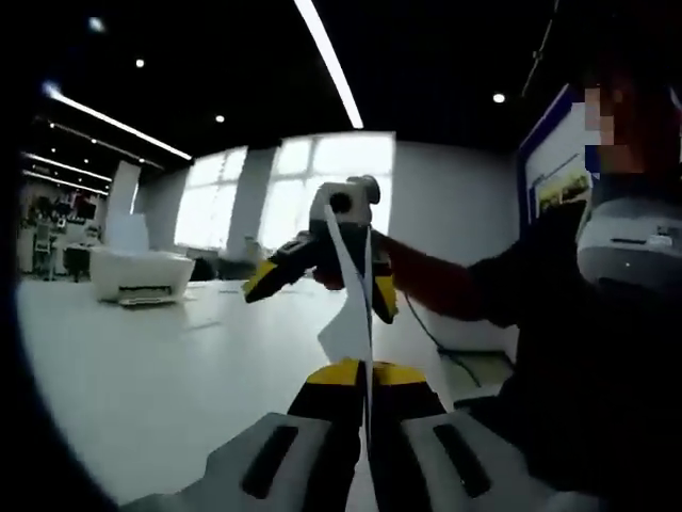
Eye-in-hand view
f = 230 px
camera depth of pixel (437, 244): 97.6in
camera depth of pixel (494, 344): 86.9in
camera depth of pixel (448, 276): 14.3in
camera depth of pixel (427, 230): 98.9in
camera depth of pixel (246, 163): 121.8in
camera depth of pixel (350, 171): 108.6in
